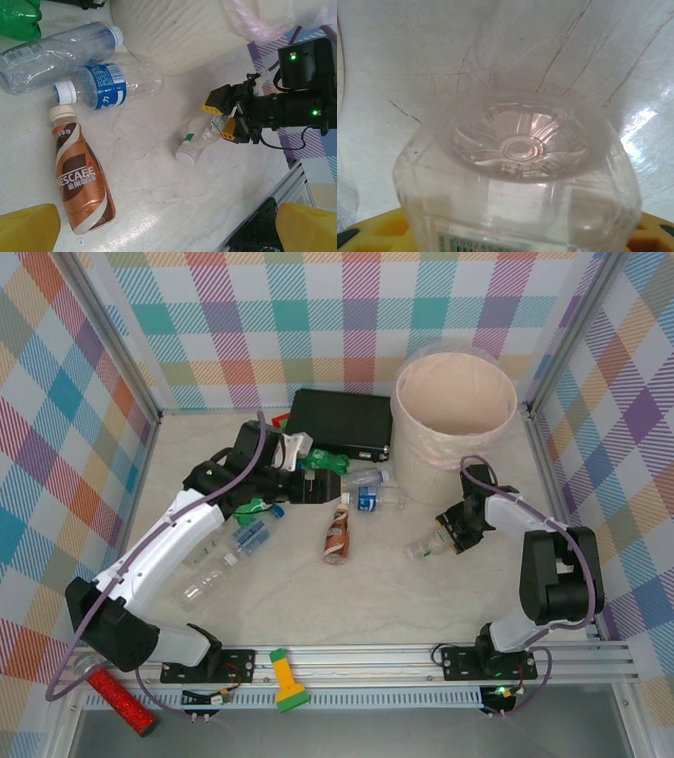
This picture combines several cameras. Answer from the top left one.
By how much, and which way, is the blue-labelled bottle at pixel <110, 91> off to the side of the gripper?
[a] left by 7.5 centimeters [b] right by 7.5 centimeters
-> a
how far ahead along the gripper direction is the brown-labelled bottle at pixel <80, 179>
[a] 3.2 centimeters [b] 1.5 centimeters [c] 14.1 centimeters [d] 6.8 centimeters
-> c
Compute the lateral displacement of the brown-labelled bottle at pixel <80, 179> from the center of the fingertips.
[a] right by 10.2 centimeters [b] left by 10.2 centimeters
-> b
